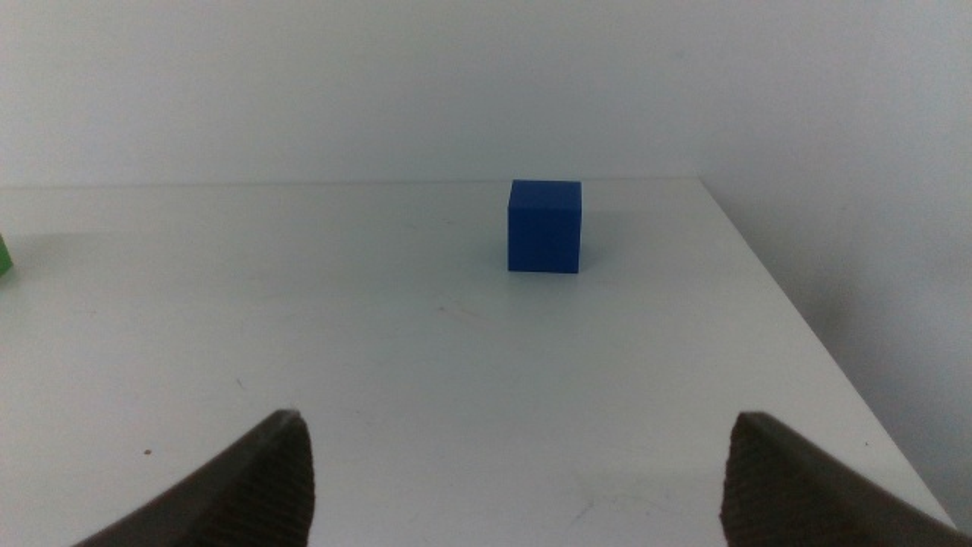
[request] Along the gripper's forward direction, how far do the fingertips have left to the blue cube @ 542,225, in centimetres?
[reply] 35.2
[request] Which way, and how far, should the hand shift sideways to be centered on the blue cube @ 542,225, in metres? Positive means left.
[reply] -0.033
